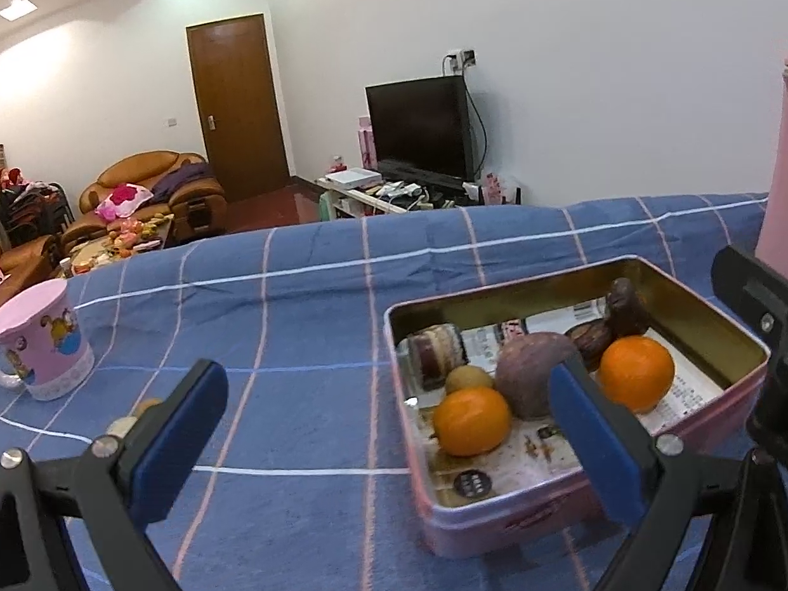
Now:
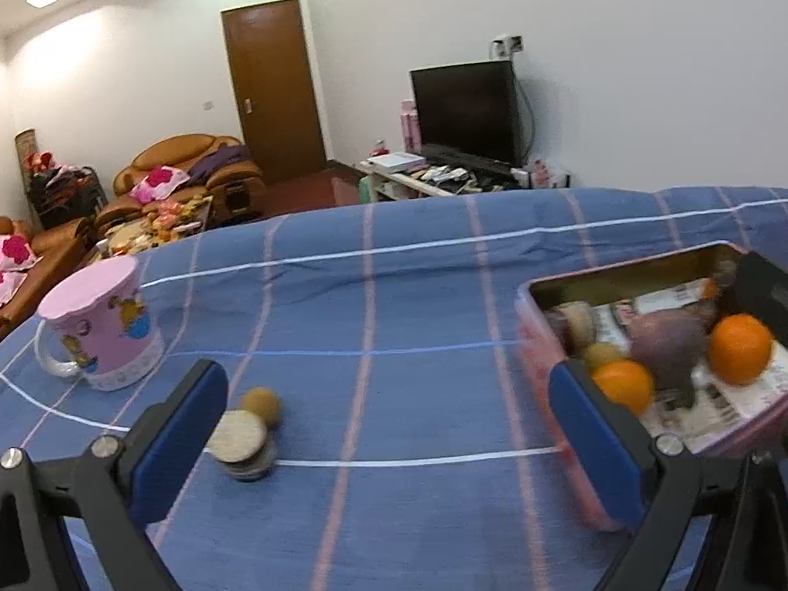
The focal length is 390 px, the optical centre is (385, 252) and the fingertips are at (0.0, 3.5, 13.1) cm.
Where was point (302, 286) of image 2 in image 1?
[207, 308]
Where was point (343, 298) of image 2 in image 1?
[242, 319]
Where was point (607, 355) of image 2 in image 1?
[468, 380]
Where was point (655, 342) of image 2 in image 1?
[517, 368]
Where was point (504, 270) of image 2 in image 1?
[391, 292]
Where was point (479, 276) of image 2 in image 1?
[367, 298]
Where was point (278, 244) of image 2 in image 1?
[190, 268]
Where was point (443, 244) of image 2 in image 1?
[333, 266]
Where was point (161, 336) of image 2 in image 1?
[92, 352]
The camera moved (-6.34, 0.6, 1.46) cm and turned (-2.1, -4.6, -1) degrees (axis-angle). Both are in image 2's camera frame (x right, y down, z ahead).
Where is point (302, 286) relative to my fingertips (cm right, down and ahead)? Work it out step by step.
In image 1: (207, 308)
Lens distortion: too large to triangulate
Depth by eye ≈ 31.8 cm
Right of the camera = (x - centre x) × depth / focal length = (302 - 385) × 31.8 / 390 = -6.8 cm
Down from the camera = (y - centre y) × depth / focal length = (286 - 252) × 31.8 / 390 = 2.8 cm
Offset = (right, down, depth) - fingertips = (-6.8, 2.8, 31.8) - (0.0, 3.5, 13.1) = (-6.8, -0.7, 18.7) cm
Between the fingers? no
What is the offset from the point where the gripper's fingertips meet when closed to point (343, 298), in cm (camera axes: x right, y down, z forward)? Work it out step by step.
In image 1: (242, 319)
Lens distortion: too large to triangulate
Depth by eye ≈ 30.6 cm
Right of the camera = (x - centre x) × depth / focal length = (343 - 385) × 30.6 / 390 = -3.3 cm
Down from the camera = (y - centre y) × depth / focal length = (298 - 252) × 30.6 / 390 = 3.6 cm
Offset = (right, down, depth) - fingertips = (-3.3, 3.6, 30.6) - (0.0, 3.5, 13.1) = (-3.3, 0.1, 17.5) cm
Between the fingers? no
